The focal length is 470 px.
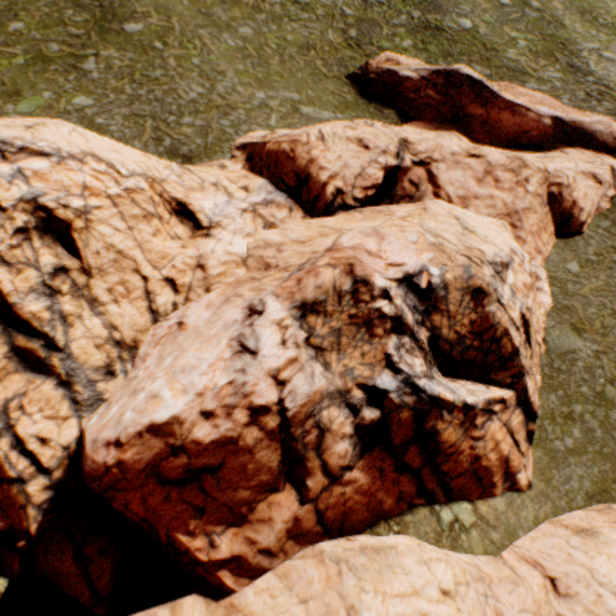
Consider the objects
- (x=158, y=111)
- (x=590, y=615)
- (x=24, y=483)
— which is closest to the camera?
(x=590, y=615)

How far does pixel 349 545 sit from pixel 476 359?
723cm

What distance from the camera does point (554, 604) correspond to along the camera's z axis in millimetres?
12492

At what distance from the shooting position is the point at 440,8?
35390 mm

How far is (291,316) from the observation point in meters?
15.4

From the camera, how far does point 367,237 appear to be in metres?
16.8

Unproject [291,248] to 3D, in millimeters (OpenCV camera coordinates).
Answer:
(-549, -2431, 19752)

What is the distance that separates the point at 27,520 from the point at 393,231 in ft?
47.0

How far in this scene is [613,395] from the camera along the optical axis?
1894 centimetres

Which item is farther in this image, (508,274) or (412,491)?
(508,274)

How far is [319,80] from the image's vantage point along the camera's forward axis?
3039 cm

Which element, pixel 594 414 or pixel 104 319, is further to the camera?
pixel 594 414

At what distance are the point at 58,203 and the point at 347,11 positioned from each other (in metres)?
28.4

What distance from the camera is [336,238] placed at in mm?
18357

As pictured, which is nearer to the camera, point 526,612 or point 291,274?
point 526,612

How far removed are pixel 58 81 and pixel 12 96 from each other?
2311mm

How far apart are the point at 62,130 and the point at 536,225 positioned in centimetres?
2123

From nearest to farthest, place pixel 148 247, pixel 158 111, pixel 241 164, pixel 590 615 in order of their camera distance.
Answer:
pixel 590 615 < pixel 148 247 < pixel 241 164 < pixel 158 111

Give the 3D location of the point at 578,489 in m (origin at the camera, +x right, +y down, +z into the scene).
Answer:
(10.25, 6.88, 16.73)

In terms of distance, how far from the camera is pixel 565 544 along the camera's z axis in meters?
14.6

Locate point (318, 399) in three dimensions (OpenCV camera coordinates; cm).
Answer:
(38, 265, 1371)

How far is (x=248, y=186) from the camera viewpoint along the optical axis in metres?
22.5

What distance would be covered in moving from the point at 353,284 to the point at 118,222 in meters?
8.62
